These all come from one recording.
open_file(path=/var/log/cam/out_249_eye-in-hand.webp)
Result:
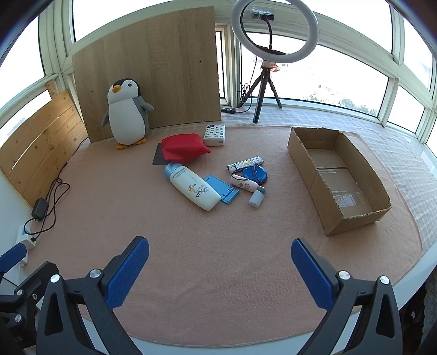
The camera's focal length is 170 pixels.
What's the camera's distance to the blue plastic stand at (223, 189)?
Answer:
About 33 cm.
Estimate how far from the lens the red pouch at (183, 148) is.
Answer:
About 35 cm.
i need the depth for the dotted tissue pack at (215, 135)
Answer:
About 41 cm.
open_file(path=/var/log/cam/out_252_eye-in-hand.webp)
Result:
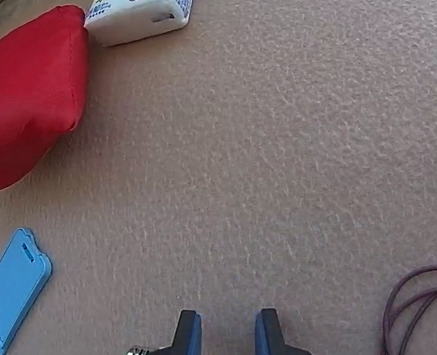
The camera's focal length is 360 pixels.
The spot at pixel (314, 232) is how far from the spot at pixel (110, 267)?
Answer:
About 9 cm.
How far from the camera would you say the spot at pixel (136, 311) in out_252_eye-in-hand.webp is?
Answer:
About 14 cm.
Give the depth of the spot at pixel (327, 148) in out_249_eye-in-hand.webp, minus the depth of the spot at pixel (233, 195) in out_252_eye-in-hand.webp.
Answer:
26 cm.
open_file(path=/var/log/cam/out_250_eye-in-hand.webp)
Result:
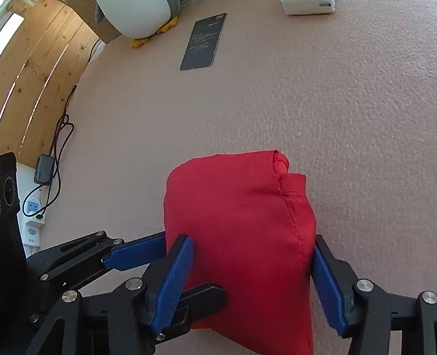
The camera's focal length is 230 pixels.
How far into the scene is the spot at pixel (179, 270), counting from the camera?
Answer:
About 10 cm.
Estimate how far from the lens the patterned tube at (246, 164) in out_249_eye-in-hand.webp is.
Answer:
About 36 cm.
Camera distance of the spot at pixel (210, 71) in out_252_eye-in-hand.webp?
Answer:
About 16 cm.
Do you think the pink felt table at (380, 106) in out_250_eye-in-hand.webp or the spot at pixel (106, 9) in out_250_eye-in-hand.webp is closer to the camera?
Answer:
The pink felt table at (380, 106) in out_250_eye-in-hand.webp.
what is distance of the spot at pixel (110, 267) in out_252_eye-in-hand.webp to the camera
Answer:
About 15 cm.
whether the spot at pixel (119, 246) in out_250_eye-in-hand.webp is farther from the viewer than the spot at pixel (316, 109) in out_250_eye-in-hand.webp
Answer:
No.
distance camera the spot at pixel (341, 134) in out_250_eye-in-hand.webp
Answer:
About 15 cm.
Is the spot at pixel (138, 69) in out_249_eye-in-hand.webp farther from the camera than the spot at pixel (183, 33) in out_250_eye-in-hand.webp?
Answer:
Yes.
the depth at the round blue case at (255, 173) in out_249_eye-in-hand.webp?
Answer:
About 34 cm.
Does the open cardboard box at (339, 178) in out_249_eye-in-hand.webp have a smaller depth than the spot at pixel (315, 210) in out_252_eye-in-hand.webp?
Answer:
No.
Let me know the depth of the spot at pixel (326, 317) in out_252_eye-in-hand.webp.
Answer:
About 11 cm.
